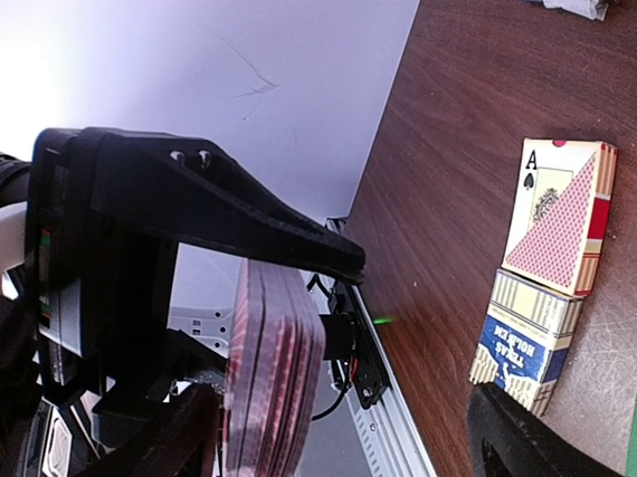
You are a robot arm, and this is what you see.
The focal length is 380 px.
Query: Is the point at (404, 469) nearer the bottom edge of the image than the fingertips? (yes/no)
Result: Yes.
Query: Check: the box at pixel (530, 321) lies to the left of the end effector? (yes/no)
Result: no
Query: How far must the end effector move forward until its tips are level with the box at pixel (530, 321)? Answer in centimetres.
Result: Close to 10.5 centimetres.
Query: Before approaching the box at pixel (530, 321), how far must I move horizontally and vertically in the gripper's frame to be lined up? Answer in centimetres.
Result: Go 12.2 centimetres right and 6.6 centimetres down.
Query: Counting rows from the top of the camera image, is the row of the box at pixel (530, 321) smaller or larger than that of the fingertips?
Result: The row number is smaller for the box at pixel (530, 321).
